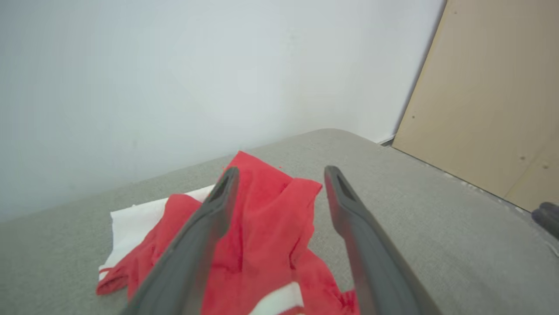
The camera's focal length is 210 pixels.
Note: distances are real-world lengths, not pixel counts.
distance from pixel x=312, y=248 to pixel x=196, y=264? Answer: Just about 19.3 centimetres.
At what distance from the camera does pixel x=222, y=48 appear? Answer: It's roughly 43.8 centimetres from the lens.
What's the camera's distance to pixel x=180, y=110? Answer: Depth: 44.3 centimetres.
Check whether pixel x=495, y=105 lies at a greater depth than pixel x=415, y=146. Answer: no
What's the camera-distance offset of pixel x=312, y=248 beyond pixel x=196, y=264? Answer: 17.2 centimetres more distance.
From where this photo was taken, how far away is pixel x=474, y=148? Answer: Approximately 95.9 centimetres.
